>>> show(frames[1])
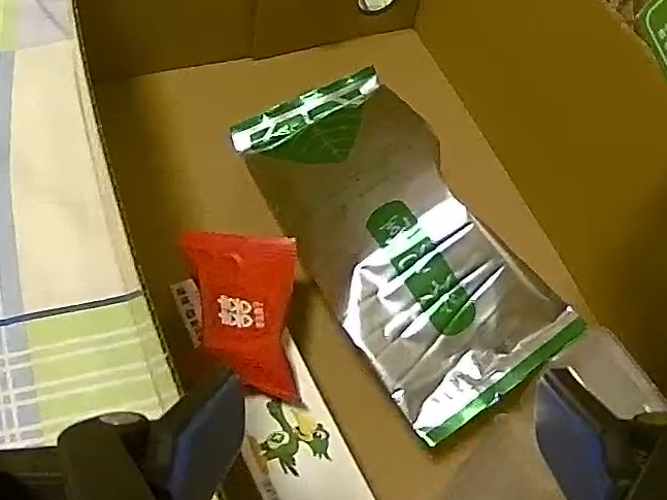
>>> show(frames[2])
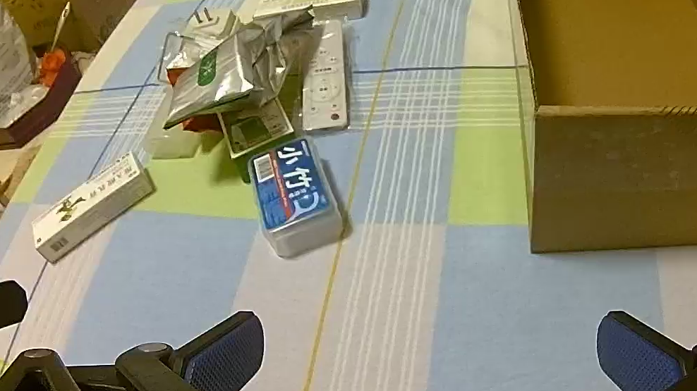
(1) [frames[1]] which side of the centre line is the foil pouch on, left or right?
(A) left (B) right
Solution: B
